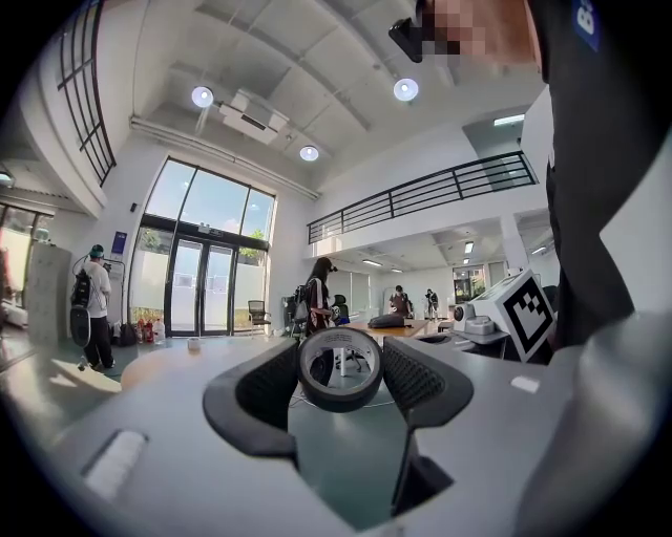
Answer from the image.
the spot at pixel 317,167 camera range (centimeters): 500.8
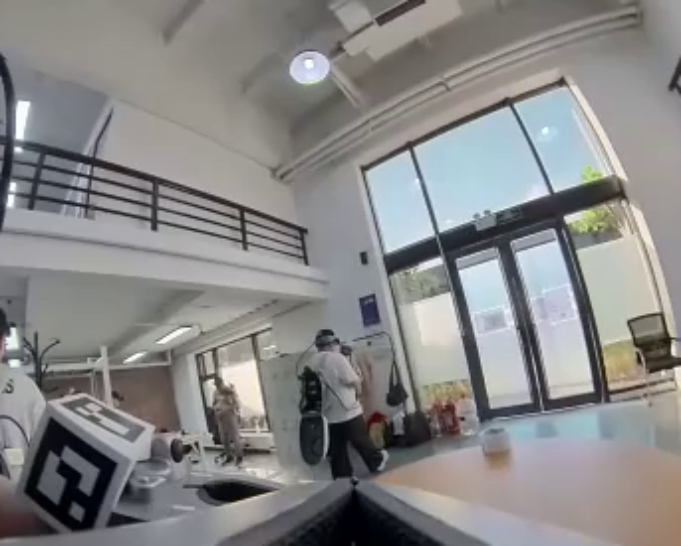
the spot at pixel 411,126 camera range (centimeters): 401.6
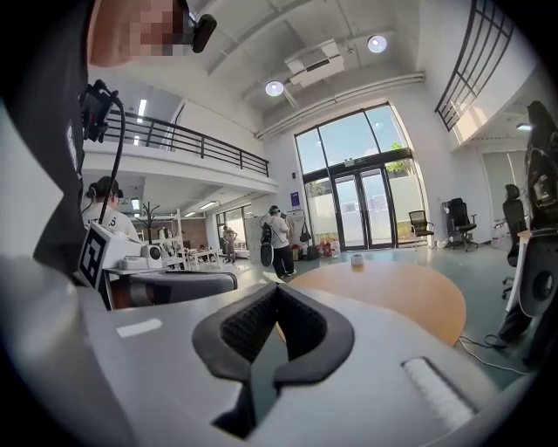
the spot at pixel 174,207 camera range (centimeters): 387.2
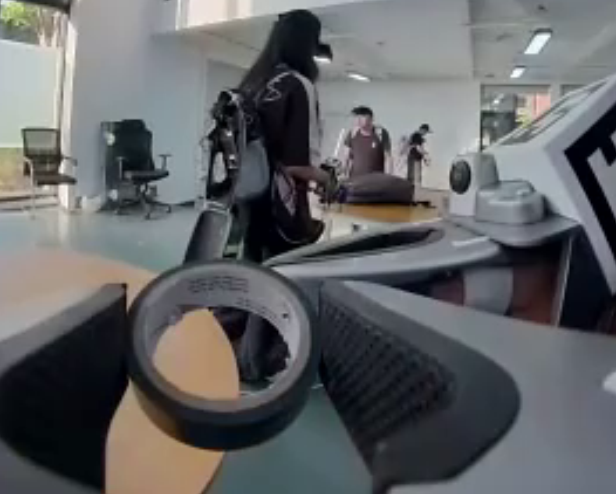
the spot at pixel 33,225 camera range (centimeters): 276.3
